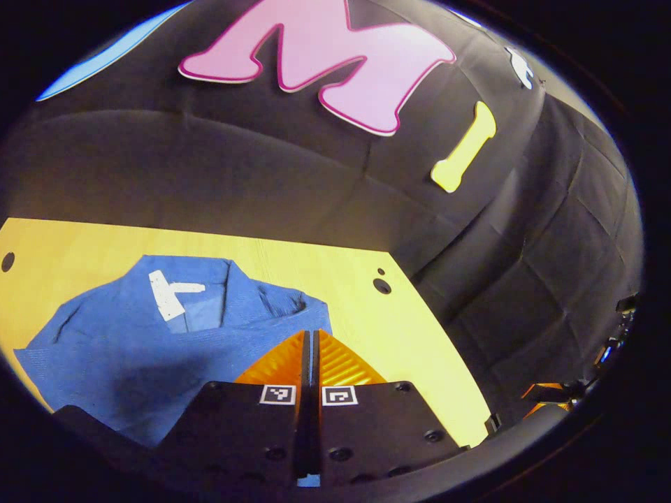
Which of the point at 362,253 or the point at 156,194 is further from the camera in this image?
the point at 362,253

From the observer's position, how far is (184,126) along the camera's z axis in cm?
20.4

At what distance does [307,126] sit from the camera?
0.291m

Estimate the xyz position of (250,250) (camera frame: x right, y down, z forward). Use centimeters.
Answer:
(-17.1, -0.3, 42.8)

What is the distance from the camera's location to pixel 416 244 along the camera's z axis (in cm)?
68.7

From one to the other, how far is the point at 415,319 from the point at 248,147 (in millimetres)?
529

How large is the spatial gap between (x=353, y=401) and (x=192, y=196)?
0.372m

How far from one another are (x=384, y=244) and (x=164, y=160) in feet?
1.849

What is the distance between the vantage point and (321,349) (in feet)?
0.370

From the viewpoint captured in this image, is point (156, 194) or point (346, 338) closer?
point (156, 194)

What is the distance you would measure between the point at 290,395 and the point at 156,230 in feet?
1.415

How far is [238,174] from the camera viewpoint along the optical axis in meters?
0.307

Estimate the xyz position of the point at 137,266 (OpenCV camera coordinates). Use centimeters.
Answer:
(-31.9, 2.6, 25.6)

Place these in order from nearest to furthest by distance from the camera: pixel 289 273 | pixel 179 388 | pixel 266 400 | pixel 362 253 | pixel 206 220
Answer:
1. pixel 266 400
2. pixel 179 388
3. pixel 206 220
4. pixel 289 273
5. pixel 362 253

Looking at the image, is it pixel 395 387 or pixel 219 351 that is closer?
pixel 395 387

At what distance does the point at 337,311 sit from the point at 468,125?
0.552 m

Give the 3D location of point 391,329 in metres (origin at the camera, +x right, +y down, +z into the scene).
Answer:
(0.119, 0.182, 0.431)

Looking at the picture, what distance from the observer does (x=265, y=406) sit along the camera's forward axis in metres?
0.058

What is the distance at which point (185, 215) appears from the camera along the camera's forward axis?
0.318m

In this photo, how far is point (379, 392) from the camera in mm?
68

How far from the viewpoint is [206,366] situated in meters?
0.214

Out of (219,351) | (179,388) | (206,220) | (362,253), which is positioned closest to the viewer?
(179,388)

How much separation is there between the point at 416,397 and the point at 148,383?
0.954ft
